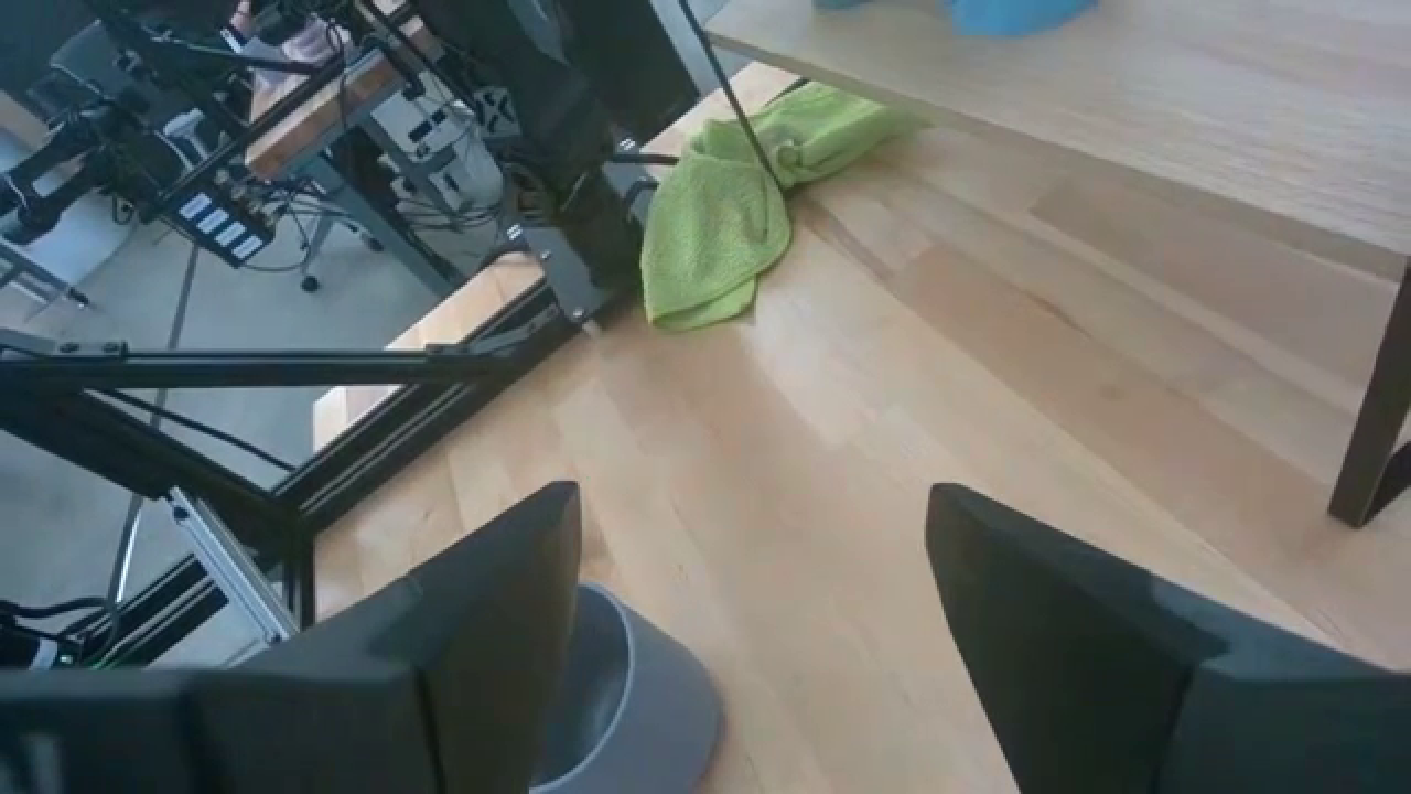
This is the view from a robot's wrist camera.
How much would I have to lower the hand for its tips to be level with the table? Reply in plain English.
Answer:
I'd estimate 9.5in.
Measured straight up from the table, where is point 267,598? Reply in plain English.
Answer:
Its height is 0.8in.
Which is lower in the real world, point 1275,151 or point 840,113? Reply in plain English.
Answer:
It's point 840,113.
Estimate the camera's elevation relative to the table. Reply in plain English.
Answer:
The camera is at 13.1in.
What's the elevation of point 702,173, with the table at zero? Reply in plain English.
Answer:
Its height is 2.4in.
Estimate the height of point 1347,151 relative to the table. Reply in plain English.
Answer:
It's 5.8in up.
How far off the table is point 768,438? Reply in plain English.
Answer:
Its height is 0.0in.
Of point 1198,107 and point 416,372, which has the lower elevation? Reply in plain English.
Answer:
It's point 416,372.
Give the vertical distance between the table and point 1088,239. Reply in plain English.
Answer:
Its height is 0.0in.
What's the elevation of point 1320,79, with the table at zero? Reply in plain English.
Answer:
Its height is 5.8in.
